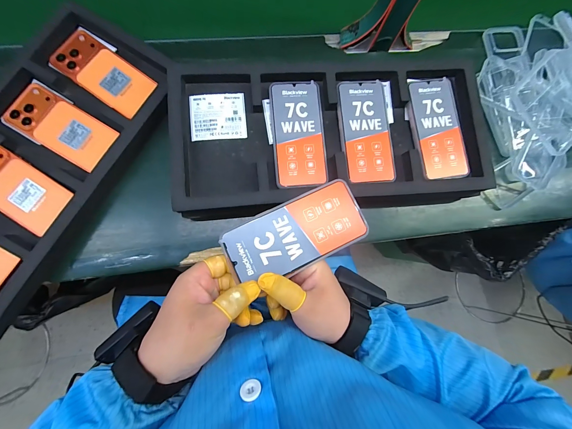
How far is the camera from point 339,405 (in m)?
0.214

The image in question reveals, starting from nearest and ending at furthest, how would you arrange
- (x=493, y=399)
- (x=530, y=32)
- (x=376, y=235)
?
(x=493, y=399)
(x=376, y=235)
(x=530, y=32)

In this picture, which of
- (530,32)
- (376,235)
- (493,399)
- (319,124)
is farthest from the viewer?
(530,32)

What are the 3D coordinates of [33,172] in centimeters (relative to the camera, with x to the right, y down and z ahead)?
(-38.2, -6.3, 37.7)

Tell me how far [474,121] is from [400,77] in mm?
141

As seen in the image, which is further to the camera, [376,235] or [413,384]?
[376,235]

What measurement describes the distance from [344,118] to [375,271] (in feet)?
3.102

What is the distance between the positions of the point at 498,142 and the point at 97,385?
2.243 feet

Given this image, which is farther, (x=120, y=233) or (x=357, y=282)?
(x=120, y=233)

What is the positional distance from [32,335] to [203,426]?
1.225 meters

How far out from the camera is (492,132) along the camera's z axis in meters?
0.477

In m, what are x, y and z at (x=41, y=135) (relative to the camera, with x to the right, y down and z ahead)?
(-0.379, -0.122, 0.385)

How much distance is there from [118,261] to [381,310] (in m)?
0.386

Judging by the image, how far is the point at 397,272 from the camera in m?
1.191

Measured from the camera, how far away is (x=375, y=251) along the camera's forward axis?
1.177m

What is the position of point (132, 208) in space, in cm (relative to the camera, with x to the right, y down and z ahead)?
(-25.1, -0.9, 40.6)

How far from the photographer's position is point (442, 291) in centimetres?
120.8

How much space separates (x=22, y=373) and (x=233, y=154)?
1.358 metres

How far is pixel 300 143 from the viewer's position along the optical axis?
1.241ft

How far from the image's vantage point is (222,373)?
0.256 m

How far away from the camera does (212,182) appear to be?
0.368 m

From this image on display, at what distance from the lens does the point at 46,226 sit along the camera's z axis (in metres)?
0.363

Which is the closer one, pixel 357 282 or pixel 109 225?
pixel 357 282
